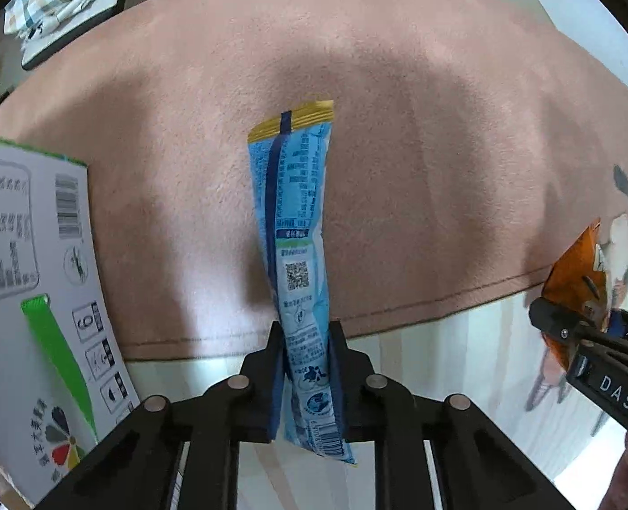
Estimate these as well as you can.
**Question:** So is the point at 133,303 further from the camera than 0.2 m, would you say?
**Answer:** no

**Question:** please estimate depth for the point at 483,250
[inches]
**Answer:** 5.8 in

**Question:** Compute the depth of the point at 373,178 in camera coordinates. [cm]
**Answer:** 13.7 cm

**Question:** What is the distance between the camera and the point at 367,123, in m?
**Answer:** 0.133 m

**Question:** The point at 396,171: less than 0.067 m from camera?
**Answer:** no

